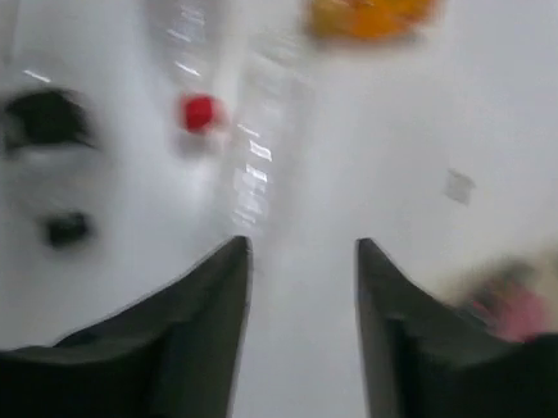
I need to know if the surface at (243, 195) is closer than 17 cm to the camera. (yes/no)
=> no
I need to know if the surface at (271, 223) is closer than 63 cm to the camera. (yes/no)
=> yes
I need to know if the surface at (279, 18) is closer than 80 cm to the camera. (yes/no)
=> yes
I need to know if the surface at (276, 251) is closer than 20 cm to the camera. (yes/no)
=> no
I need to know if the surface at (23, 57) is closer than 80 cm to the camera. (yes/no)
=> yes
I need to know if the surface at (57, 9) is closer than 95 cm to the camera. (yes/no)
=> yes
